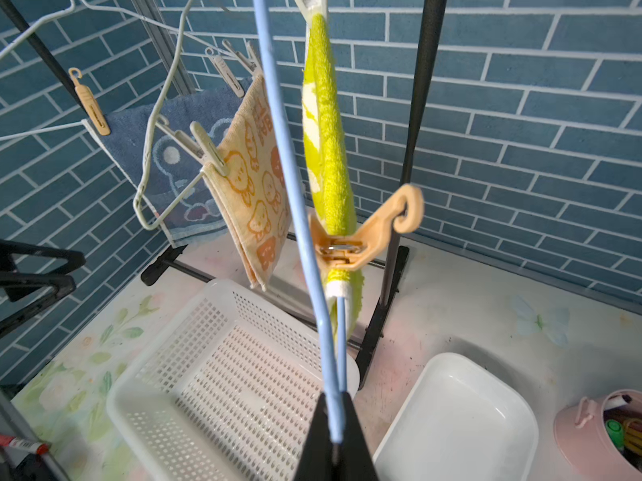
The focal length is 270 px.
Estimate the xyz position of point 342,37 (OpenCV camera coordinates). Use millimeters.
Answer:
(39, -334, 488)

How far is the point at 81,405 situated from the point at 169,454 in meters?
0.287

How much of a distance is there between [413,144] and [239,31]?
0.505 metres

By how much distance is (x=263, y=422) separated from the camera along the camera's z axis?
18.35 inches

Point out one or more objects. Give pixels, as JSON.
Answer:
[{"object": "blue hanger", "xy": [286, 167]}, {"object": "tan clothespin", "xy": [361, 241]}]

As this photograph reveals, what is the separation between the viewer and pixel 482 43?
393 mm

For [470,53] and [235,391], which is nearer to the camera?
[470,53]

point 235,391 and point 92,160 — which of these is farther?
point 92,160

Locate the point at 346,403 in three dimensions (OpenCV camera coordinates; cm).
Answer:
(0.8, 4.8, 8.3)

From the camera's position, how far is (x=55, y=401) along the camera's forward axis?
551 mm

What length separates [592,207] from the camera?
17.53 inches

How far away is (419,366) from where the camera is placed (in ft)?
1.621

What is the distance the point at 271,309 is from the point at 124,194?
0.524 meters

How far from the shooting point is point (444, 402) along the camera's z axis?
0.450 meters

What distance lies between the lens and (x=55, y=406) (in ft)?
1.788

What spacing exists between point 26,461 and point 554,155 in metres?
1.013

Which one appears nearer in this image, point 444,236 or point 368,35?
point 368,35

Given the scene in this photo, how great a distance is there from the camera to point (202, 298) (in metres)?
0.530
